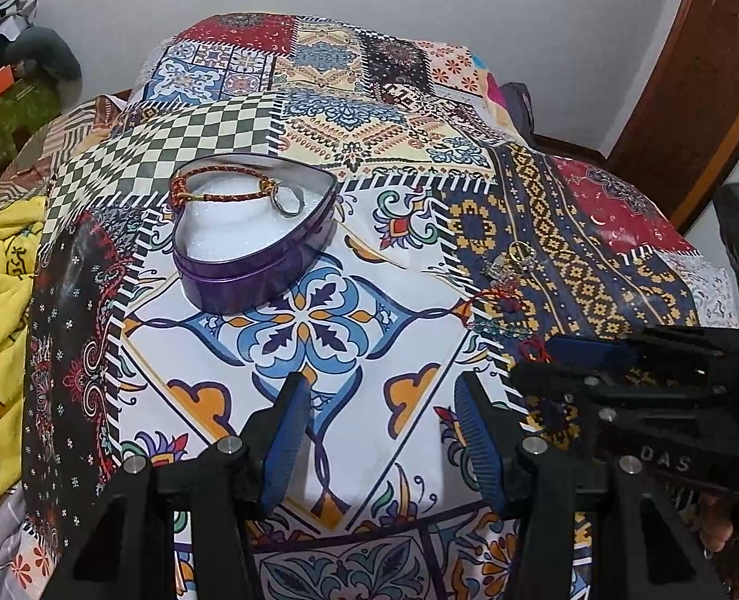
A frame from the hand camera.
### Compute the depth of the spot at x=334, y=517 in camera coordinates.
about 4.3 inches

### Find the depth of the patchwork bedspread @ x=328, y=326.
about 6.5 inches

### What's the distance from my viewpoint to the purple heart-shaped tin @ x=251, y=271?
about 5.8 inches

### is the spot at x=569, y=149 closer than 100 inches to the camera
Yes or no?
yes

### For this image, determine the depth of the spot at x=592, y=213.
about 10.2 inches

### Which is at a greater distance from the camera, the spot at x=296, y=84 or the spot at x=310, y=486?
the spot at x=296, y=84

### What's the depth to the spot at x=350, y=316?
about 6.7 inches

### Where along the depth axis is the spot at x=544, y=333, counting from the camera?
about 7.7 inches

